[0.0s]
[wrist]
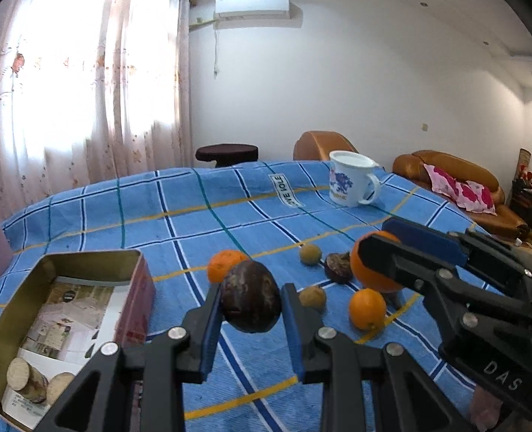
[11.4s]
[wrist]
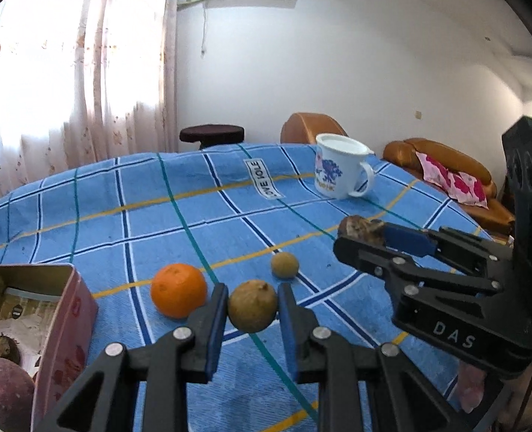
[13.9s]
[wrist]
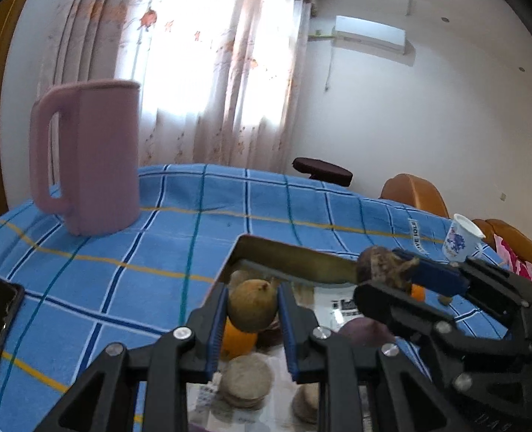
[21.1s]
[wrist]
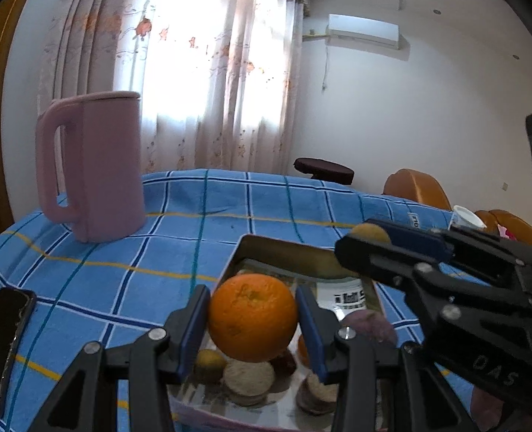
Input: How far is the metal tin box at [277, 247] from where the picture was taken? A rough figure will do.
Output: 26 cm
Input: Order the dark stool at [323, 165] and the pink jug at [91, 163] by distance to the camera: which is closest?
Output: the pink jug
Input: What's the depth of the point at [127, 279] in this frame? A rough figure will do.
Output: 21 cm
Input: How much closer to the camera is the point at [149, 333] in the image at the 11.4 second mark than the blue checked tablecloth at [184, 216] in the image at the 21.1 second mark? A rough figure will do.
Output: 23 cm
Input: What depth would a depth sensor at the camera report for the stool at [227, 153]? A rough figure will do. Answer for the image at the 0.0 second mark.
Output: 198 cm
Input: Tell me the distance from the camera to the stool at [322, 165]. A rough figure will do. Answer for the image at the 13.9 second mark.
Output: 219 cm
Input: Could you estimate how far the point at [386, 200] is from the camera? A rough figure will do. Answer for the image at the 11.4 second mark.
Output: 37 cm
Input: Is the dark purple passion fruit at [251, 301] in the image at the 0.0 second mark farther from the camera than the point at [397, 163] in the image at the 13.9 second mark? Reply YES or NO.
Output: NO
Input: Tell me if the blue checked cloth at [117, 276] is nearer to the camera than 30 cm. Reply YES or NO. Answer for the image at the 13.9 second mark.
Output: YES
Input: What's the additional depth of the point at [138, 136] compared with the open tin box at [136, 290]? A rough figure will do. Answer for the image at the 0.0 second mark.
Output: 132 cm
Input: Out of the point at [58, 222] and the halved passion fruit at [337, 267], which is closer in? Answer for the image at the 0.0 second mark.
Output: the halved passion fruit at [337, 267]
